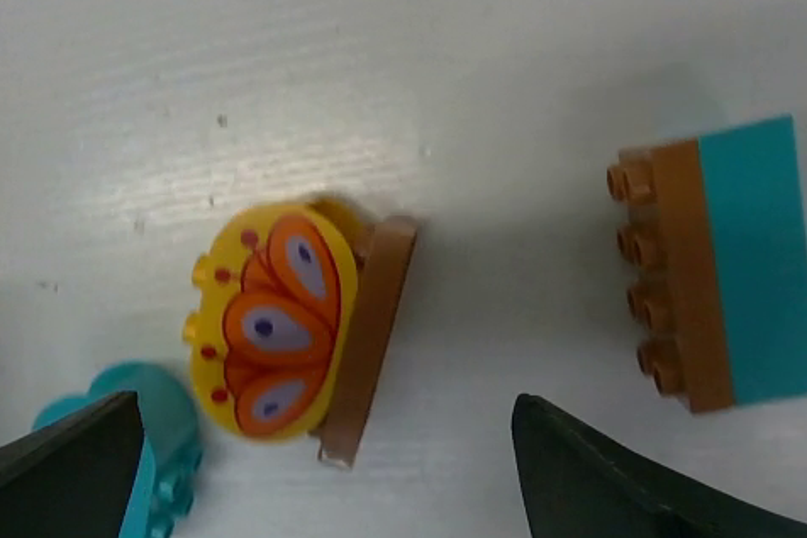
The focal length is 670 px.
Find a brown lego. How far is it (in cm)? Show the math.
Location: (665, 238)
Endpoints: (651, 150), (691, 411)
Apparent size = √((691 − 651)² + (411 − 150)²) = 264 px
Physical size ≈ 6.1 cm
Distance = focal length × physical size ÷ apparent size = 670 × 6.1 ÷ 264 = 15.5 cm
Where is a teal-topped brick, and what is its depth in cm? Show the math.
Location: (748, 162)
Endpoints: (744, 126), (783, 396)
Apparent size = √((783 − 744)² + (396 − 126)²) = 273 px
Physical size ≈ 6.1 cm
Distance = focal length × physical size ÷ apparent size = 670 × 6.1 ÷ 273 = 15.0 cm
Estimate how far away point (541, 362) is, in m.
0.189
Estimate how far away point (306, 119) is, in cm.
18.3
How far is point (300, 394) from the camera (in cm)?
16.9
